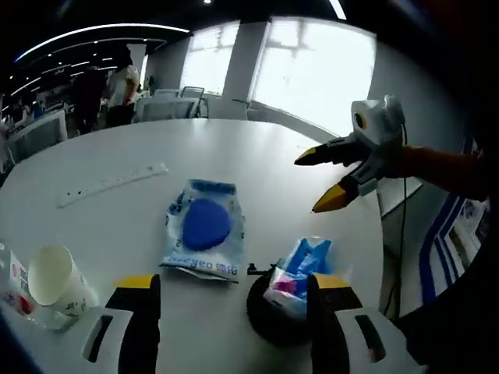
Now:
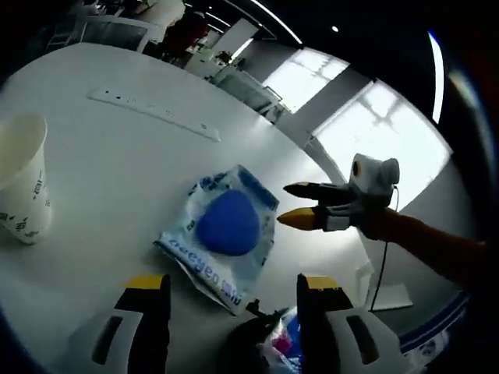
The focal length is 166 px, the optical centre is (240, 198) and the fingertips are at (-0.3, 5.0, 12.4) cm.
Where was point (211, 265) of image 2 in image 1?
[203, 258]
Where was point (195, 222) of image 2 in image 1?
[180, 239]
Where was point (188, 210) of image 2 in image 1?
[171, 235]
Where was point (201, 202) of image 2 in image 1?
[177, 224]
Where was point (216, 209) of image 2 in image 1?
[189, 221]
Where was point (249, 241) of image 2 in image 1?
[225, 227]
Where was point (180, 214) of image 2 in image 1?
[167, 240]
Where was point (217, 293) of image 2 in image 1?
[214, 273]
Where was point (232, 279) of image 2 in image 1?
[224, 259]
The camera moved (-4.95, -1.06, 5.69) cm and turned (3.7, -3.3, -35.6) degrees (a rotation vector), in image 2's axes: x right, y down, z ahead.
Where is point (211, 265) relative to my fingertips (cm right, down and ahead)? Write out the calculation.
Same point in image 1: (203, 258)
Lens distortion: too large to triangulate
Depth by eye: about 15.0 cm
Right of the camera: about -2.8 cm
Down from the camera: about 6.5 cm
Offset = (right, down, depth) - fingertips = (-2.8, 6.5, 15.0) - (-0.3, 5.0, 12.4) = (-2.5, 1.5, 2.6) cm
Would closing now pinch that exact spot? no
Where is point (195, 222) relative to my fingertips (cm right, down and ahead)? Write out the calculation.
Same point in image 1: (180, 239)
Lens distortion: too large to triangulate
Depth by eye: about 17.1 cm
Right of the camera: about -4.8 cm
Down from the camera: about 2.6 cm
Offset = (right, down, depth) - fingertips = (-4.8, 2.6, 17.1) - (-0.3, 5.0, 12.4) = (-4.5, -2.4, 4.7) cm
Would closing now pinch that exact spot? no
